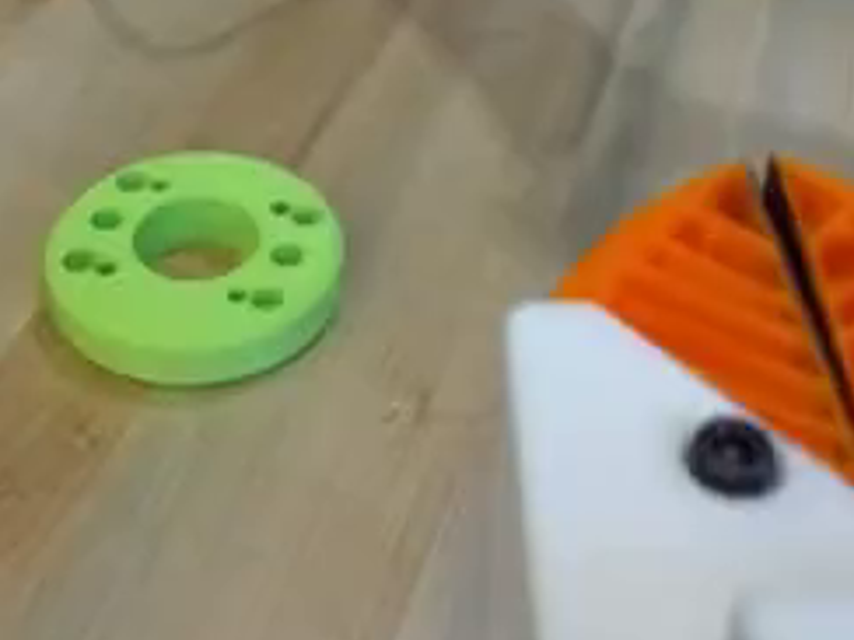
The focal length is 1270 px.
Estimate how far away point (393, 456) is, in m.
0.349
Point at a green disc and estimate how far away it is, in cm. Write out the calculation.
Location: (197, 243)
Edges: (43, 267), (341, 267)
Apparent span = 341 − 43 = 298 px
Physical span ≈ 8.6 cm
Distance = focal length × physical span ÷ apparent span = 1270 × 8.6 ÷ 298 = 36.7 cm
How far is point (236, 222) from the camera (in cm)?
39.6
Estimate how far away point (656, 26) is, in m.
0.539
